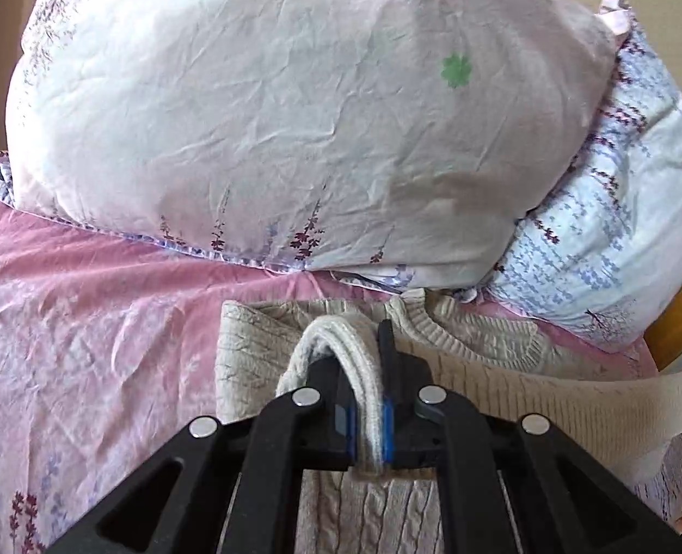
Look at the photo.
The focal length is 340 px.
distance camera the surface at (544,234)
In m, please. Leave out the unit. 0.285
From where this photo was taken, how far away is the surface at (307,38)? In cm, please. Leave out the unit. 14.1
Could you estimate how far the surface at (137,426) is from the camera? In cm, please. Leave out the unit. 16.2
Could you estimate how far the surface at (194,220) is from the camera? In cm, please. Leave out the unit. 20.3
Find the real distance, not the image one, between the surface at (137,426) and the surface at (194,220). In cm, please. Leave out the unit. 13.7
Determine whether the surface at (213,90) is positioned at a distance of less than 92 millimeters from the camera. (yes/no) no
